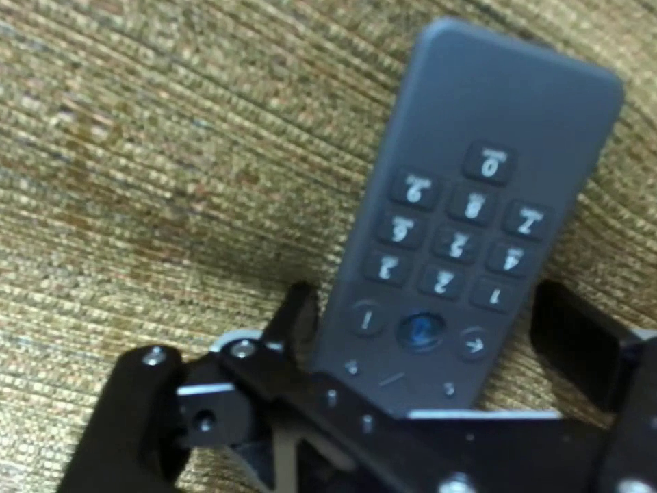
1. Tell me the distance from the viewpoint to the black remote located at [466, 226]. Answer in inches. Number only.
4.6
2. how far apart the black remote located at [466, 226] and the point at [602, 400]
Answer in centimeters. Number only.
4.5
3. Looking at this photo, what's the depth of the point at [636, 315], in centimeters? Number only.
14.6
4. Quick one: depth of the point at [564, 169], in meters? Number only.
0.113
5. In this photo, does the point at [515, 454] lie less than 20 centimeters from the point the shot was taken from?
yes
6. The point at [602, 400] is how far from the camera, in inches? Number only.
3.6
